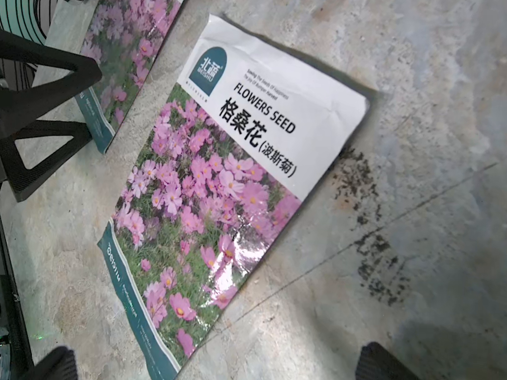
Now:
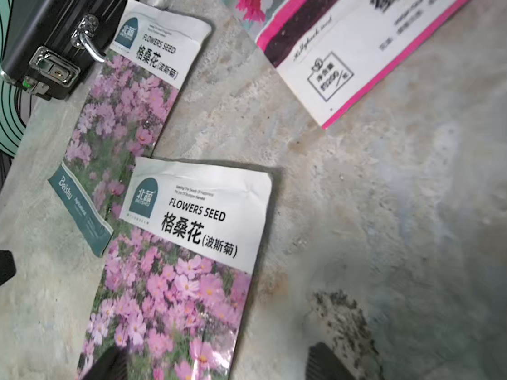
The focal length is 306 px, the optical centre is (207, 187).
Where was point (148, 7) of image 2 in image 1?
out of view
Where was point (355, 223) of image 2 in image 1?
[371, 81]
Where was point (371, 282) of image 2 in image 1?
[379, 133]
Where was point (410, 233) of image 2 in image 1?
[424, 83]
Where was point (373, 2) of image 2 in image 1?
out of view
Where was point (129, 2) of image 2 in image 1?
out of view
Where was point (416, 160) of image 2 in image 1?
[442, 9]
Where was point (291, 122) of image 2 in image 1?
out of view
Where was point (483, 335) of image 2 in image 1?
[479, 166]
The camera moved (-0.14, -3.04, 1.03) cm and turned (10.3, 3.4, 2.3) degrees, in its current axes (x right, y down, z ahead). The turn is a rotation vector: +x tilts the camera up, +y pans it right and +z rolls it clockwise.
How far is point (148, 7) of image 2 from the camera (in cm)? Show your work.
In image 1: out of view, so can't triangulate
Depth by eye ≈ 24.5 cm
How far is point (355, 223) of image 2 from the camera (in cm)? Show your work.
In image 1: (371, 81)
Lens distortion: small, but non-square pixels can throw off triangulation
Depth by eye ≈ 11.3 cm
